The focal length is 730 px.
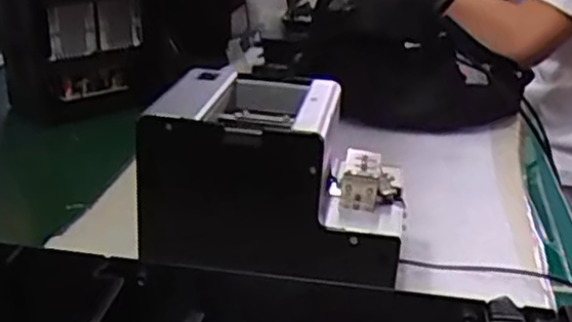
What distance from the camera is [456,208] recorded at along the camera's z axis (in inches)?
28.02

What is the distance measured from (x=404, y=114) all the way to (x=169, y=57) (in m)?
0.407

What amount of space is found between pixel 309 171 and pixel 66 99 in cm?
64.6

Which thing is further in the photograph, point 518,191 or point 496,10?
point 496,10

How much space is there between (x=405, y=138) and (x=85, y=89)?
0.460m

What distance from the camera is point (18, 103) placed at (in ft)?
3.187

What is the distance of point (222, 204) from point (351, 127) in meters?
0.400

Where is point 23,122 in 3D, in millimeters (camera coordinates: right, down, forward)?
(-361, -53, 995)

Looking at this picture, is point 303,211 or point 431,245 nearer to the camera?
point 303,211

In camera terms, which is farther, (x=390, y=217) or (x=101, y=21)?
(x=101, y=21)

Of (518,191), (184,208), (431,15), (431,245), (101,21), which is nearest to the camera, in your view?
(184,208)

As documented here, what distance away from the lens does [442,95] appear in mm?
923

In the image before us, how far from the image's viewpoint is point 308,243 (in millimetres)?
480

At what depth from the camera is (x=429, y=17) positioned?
0.882 m

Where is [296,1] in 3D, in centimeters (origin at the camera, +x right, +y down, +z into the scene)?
(2.7, -40.0, 184.6)

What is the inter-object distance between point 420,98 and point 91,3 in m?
0.439

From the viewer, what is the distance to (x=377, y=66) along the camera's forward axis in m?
0.885

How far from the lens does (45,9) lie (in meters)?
0.921

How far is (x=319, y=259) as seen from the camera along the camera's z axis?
471 mm

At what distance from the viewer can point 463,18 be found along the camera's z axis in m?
1.180

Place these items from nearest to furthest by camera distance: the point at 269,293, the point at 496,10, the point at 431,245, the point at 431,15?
the point at 269,293 → the point at 431,245 → the point at 431,15 → the point at 496,10

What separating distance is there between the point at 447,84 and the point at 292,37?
24.2 cm

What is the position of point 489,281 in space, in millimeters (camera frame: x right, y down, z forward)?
(159, 94, 580)
